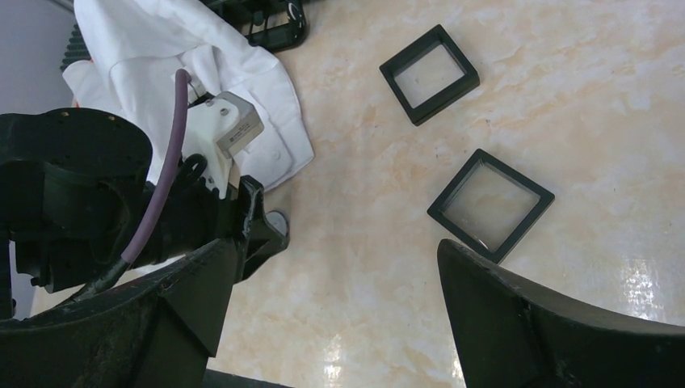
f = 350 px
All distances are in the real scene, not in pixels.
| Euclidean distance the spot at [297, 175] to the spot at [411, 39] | 189 mm |
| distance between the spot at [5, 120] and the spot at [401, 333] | 301 mm |
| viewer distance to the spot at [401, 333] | 308 mm |
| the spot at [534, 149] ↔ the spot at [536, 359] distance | 253 mm |
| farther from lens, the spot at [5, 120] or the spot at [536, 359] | the spot at [5, 120] |
